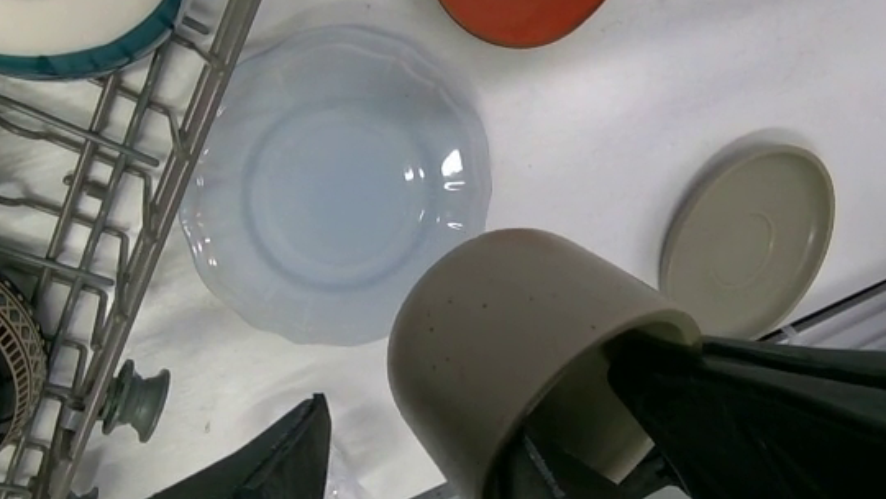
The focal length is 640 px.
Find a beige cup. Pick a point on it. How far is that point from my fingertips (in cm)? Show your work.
Where the fingertips would meet: at (412, 413), depth ≈ 14.9 cm
Beige cup: at (507, 329), depth ≈ 13.0 cm
Forward = object depth - fingertip depth = 13.0 - 14.9 = -1.9 cm
Right of the fingertips ≈ 2.0 cm
Down from the fingertips ≈ -1.9 cm
Distance = √(forward² + right² + down²) = √((-1.9)² + 2.0² + (-1.9)²) = 3.3 cm
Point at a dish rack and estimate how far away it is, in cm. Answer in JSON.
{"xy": [102, 279], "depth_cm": 28.8}
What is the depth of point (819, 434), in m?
0.118
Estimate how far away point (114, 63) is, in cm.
21.7
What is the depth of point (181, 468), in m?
0.349
